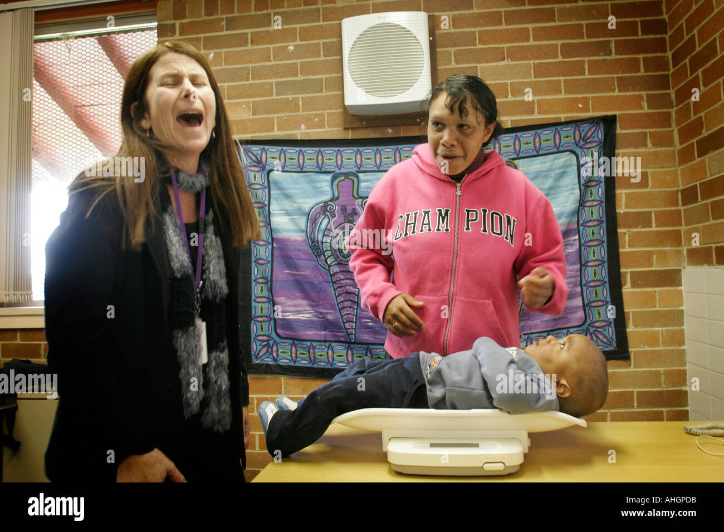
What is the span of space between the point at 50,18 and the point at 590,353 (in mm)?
1968

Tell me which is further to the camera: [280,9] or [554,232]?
[280,9]

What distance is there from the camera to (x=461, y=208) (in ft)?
4.42

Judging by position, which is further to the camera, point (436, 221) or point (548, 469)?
point (436, 221)

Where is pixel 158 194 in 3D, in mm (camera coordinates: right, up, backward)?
(-499, 176, -1084)

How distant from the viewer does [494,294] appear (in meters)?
1.32

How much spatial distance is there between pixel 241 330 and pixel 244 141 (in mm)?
782

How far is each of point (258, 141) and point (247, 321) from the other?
0.75 meters

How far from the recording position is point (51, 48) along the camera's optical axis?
1475 millimetres

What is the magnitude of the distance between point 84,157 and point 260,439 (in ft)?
4.04

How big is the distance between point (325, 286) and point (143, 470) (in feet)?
3.16

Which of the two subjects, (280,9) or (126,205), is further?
(280,9)

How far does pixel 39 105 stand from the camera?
1.43 meters

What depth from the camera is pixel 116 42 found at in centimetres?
149

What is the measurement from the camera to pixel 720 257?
62.6 inches

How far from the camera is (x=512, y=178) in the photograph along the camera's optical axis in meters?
1.39

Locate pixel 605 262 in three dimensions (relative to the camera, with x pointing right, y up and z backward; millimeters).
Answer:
(960, 14, -1740)

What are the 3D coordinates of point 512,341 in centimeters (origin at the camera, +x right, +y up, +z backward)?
(46, -23, -136)

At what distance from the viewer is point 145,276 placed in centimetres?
103

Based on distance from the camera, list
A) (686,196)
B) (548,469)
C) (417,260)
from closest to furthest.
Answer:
(548,469)
(417,260)
(686,196)

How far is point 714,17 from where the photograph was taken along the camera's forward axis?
1.59m

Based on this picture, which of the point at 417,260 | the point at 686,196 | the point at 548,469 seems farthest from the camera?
the point at 686,196

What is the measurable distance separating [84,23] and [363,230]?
1.19 metres
